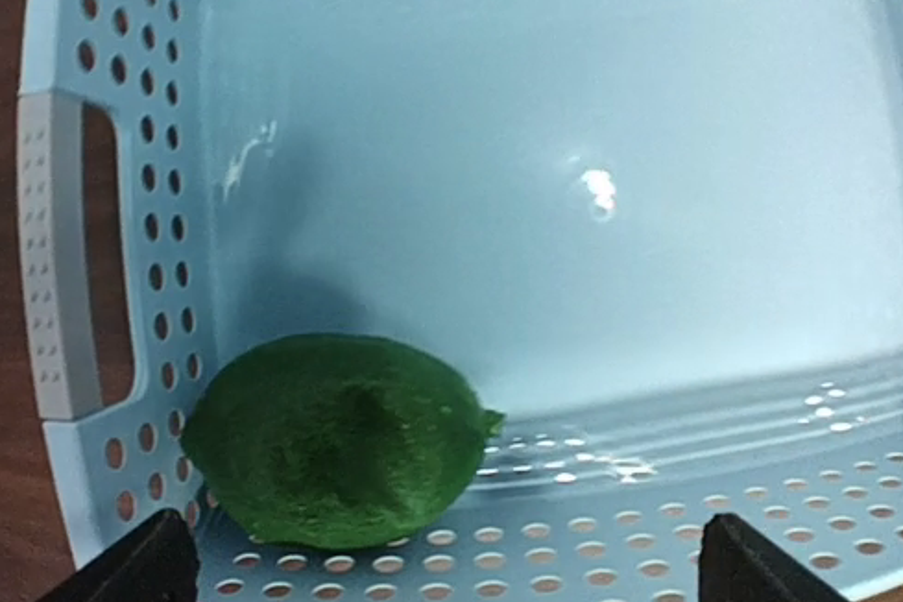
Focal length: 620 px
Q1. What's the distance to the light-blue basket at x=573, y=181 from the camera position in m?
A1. 0.201

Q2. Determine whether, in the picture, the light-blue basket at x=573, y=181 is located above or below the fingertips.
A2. above

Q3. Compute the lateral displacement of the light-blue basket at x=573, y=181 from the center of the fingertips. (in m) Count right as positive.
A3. 0.041

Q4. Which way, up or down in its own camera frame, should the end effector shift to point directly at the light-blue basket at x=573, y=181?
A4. up

